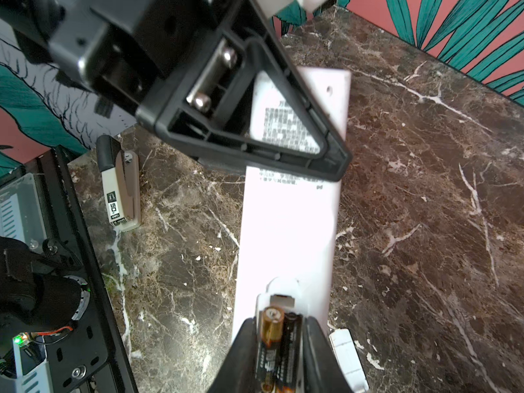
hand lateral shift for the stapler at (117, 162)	26.0 cm to the left
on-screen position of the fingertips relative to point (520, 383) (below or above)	above
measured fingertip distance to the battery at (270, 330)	0.8 cm
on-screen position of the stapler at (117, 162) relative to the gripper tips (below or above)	above
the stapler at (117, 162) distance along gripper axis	29.3 cm
